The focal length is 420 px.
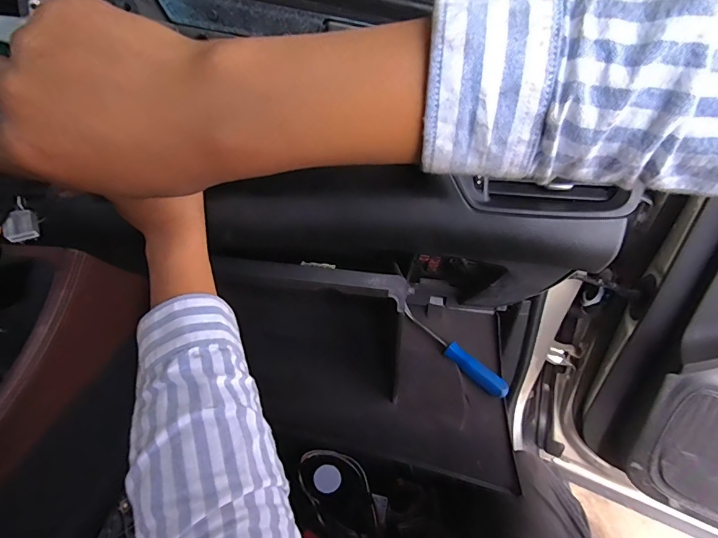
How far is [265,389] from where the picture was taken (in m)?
0.574

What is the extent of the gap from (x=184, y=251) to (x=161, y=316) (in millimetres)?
57

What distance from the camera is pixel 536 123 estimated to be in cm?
15.5

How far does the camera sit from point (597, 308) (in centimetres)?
72.8

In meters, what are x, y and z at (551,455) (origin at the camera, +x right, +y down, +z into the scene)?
(0.413, 0.400, 0.908)

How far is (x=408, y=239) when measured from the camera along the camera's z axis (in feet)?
1.394

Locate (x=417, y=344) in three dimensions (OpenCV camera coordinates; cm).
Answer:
(8.7, 11.2, 63.4)

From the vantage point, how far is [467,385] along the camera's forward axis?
1.995 feet

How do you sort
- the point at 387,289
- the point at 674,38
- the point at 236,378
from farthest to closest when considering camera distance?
1. the point at 387,289
2. the point at 236,378
3. the point at 674,38

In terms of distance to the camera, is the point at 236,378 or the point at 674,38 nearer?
the point at 674,38

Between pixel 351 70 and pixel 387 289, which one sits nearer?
pixel 351 70

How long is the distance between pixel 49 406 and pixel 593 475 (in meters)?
0.975

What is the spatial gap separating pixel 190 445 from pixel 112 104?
18.9cm

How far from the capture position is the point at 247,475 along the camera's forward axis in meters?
0.250

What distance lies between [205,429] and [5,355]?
0.322 metres

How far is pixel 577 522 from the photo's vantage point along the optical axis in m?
0.557

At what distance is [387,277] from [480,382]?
0.739ft

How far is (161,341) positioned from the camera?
0.962 ft

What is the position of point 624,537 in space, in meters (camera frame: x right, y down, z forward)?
(0.679, 0.689, 1.086)

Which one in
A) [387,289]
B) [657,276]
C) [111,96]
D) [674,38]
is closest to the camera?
[674,38]

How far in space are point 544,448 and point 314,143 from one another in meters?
0.958

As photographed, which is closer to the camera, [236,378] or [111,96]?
[111,96]

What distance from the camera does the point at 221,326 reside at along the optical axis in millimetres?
309
